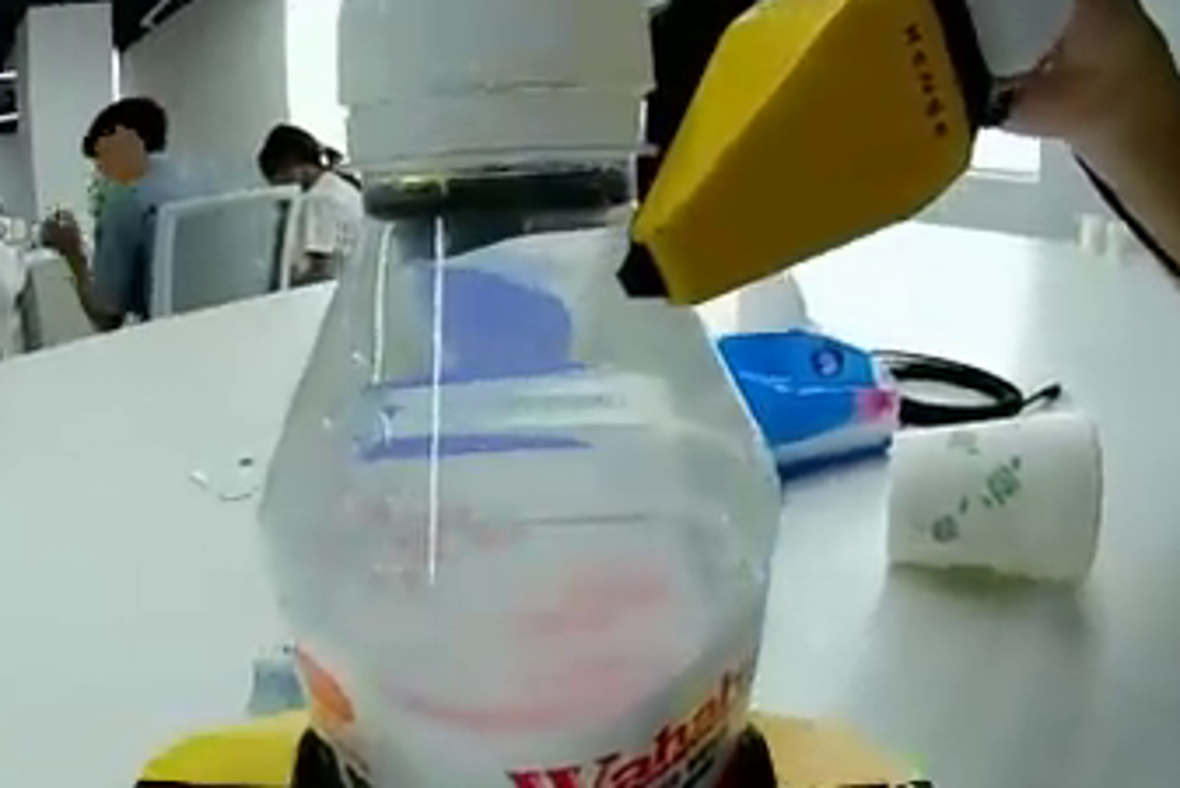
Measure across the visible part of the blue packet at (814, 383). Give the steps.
True size ≈ 7.7 cm
Opposite edges: (787, 329), (851, 458)
Size in the image = √((851 − 787)² + (458 − 329)²) = 144 px
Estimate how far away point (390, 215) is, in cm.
7.5
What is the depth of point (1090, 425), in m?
0.223
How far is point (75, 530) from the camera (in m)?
0.326
